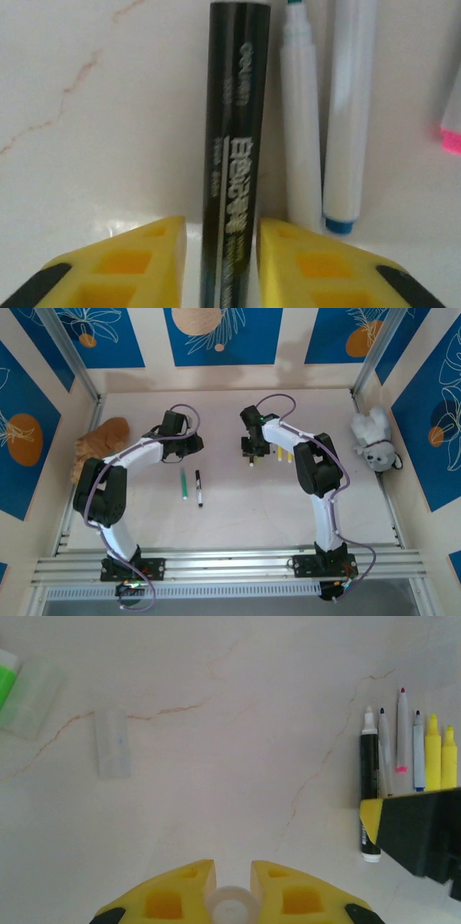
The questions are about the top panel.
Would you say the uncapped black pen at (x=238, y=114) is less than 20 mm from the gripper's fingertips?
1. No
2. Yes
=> 1. No
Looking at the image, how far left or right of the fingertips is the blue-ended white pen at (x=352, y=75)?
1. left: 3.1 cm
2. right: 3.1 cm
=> 2. right: 3.1 cm
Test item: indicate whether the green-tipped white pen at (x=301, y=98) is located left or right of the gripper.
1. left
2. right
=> 2. right
